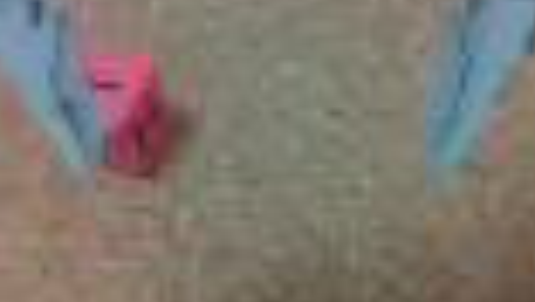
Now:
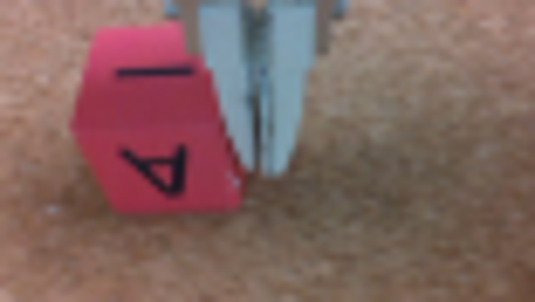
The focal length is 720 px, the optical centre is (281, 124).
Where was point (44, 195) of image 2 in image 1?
out of view
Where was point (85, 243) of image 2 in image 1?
out of view
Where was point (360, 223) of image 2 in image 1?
out of view
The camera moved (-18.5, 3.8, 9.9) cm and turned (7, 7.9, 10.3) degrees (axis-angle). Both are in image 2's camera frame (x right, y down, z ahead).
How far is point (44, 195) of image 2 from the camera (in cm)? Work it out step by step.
Match in image 1: out of view, so can't triangulate
Depth ~ 19.8 cm
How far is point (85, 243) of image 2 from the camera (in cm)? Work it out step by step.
Match in image 1: out of view, so can't triangulate
Depth ~ 18.8 cm
